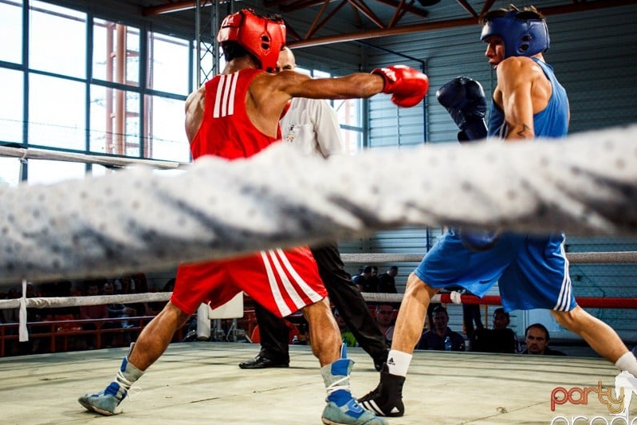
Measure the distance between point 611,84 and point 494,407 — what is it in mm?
11776

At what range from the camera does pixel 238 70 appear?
8.00 feet

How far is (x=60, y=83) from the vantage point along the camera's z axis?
10.7 meters

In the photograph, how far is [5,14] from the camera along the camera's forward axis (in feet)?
33.6

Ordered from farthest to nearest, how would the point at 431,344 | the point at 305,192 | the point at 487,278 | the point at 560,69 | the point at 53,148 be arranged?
the point at 560,69 > the point at 53,148 > the point at 431,344 > the point at 487,278 > the point at 305,192

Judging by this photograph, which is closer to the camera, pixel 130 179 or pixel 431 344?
pixel 130 179

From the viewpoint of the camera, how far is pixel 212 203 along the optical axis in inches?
24.5

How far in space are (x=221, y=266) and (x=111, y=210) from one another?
1658 mm

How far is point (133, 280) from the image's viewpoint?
34.2 feet

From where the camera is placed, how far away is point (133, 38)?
1201 cm

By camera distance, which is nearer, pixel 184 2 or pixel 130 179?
pixel 130 179

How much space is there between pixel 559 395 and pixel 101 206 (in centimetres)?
248

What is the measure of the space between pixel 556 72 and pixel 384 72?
1255 cm

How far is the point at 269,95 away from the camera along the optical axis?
2.26 metres

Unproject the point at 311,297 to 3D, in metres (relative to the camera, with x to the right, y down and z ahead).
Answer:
(-0.02, 0.24, 2.29)

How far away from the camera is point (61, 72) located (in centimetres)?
1074

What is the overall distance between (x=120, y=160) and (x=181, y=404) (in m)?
1.73

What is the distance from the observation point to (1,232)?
2.28 feet

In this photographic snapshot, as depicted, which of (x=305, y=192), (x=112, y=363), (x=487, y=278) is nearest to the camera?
(x=305, y=192)

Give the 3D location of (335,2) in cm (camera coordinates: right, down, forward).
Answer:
(31, -393, 1484)

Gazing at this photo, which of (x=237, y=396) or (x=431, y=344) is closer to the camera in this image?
(x=237, y=396)

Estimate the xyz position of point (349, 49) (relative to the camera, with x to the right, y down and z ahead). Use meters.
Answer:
(0.63, -3.27, 15.95)

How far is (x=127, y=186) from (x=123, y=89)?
37.3 ft
